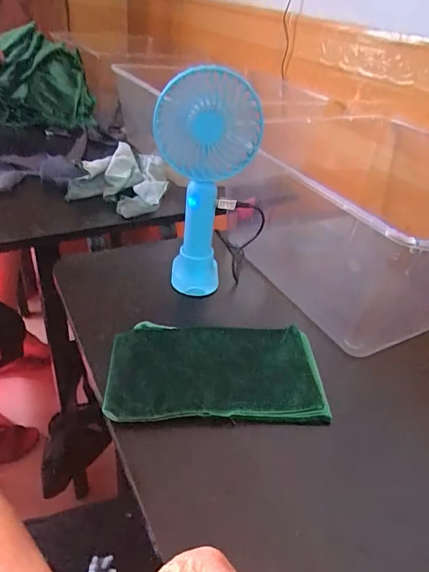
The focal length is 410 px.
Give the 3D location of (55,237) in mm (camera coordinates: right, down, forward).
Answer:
(-208, -63, 529)

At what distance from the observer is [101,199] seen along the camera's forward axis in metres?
0.627

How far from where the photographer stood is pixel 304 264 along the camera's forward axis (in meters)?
0.560

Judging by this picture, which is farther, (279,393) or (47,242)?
(47,242)

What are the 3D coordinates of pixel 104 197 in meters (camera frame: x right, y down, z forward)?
(-0.168, -0.134, 0.619)

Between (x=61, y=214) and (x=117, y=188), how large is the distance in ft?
0.299

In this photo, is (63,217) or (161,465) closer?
(161,465)

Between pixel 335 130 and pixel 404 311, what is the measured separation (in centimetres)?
29.0

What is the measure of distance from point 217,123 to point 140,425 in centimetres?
28.3

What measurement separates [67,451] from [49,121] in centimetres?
70.9

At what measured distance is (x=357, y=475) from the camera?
32.4cm

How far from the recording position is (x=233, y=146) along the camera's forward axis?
1.325ft

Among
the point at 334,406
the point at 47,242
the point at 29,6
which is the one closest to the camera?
the point at 334,406

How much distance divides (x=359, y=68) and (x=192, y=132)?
35.5 centimetres

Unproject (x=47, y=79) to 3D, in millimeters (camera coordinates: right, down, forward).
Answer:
(-339, -419, 825)

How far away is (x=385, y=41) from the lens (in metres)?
0.544

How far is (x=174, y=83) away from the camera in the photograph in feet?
1.179

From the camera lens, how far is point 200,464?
32.8 centimetres

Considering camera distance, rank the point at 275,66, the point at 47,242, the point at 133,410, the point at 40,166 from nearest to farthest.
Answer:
the point at 133,410
the point at 47,242
the point at 40,166
the point at 275,66

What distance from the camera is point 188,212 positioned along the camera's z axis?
0.432 m

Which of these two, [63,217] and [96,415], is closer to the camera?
[63,217]

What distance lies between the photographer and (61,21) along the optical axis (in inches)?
48.59

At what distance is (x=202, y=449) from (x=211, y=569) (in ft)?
0.591
